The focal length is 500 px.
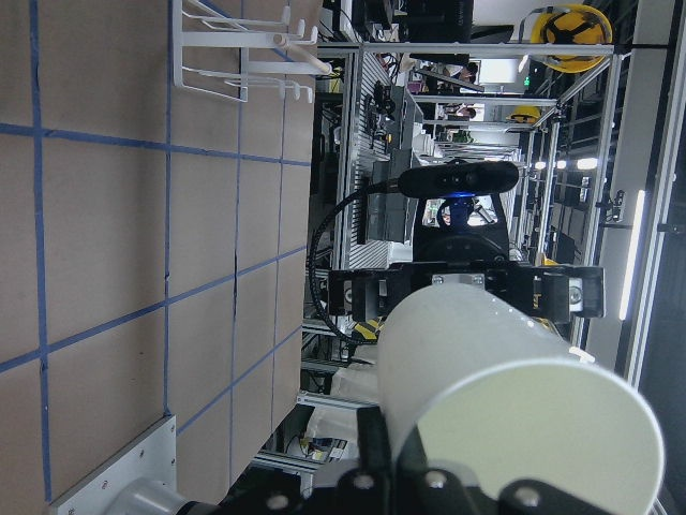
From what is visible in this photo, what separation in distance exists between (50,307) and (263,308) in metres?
0.65

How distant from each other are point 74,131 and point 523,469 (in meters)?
0.58

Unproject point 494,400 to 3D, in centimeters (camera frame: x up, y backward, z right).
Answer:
(-5.1, -17.8, 5.3)

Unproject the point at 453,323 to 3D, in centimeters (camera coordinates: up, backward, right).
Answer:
(-2.0, -15.3, 3.3)

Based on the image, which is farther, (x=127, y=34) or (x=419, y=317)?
(x=127, y=34)

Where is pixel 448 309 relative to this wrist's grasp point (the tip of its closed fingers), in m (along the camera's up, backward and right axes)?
(0.041, -0.005, 0.022)

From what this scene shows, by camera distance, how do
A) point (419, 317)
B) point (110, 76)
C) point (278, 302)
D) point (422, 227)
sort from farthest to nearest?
point (278, 302), point (110, 76), point (422, 227), point (419, 317)

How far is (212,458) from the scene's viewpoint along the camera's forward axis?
1.01 metres

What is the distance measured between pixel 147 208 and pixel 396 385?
0.65 metres

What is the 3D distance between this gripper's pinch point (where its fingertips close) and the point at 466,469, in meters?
0.04

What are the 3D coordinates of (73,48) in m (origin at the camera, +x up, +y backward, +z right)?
(0.235, -0.552, -0.304)

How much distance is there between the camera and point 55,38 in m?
0.53

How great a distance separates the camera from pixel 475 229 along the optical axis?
343 mm

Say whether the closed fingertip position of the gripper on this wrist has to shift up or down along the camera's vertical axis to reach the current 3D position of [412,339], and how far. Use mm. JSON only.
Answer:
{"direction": "up", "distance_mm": 32}

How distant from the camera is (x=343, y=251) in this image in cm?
206.1

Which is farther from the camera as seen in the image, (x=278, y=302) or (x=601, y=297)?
(x=278, y=302)

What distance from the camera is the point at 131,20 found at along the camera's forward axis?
640 mm

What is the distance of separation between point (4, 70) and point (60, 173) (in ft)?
0.38

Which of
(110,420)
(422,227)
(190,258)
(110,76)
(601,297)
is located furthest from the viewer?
(190,258)

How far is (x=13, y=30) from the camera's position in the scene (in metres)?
0.48

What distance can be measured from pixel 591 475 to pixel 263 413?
1.18 meters

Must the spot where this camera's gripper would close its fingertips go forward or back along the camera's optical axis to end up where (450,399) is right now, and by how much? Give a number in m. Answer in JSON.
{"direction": "forward", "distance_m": 0.021}

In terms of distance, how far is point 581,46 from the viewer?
1.81 m

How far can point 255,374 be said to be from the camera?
1.19 metres

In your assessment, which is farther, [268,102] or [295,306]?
[295,306]

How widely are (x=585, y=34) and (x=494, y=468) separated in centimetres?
221.4

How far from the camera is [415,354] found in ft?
0.48
